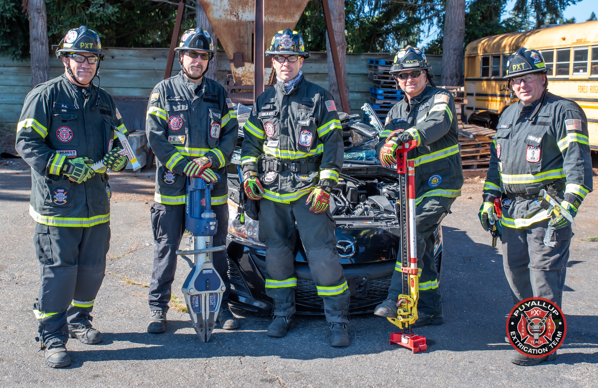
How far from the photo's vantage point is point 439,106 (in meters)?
3.61

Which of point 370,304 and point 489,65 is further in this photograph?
point 489,65

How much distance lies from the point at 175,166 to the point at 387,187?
2064 mm

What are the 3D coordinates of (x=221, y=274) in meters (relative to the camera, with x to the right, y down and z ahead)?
(-0.60, 0.62, 3.85)

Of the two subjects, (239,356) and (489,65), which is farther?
(489,65)

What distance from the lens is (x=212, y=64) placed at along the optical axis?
11.1m

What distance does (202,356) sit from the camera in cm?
332

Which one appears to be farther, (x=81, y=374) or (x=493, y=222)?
(x=493, y=222)

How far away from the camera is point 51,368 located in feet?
10.3

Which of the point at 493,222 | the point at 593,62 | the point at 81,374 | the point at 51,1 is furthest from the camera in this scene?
the point at 51,1

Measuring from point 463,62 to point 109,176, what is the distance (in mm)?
10748

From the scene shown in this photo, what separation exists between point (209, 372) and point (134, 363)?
0.51 metres

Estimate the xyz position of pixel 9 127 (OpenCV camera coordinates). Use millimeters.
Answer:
(-7472, -1721, 12828)

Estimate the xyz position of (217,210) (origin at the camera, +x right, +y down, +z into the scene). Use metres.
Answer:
(-0.63, 0.13, 3.84)

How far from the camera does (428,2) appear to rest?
14734 mm

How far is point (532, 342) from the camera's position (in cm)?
321

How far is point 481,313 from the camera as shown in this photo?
13.3ft

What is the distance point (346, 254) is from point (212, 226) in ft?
3.35

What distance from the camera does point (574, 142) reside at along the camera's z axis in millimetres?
3117

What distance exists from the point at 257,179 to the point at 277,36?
104 centimetres

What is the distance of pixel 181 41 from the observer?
377 cm

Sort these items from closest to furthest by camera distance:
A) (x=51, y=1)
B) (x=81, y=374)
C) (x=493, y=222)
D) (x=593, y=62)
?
(x=81, y=374), (x=493, y=222), (x=593, y=62), (x=51, y=1)

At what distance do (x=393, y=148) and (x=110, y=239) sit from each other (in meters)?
3.89
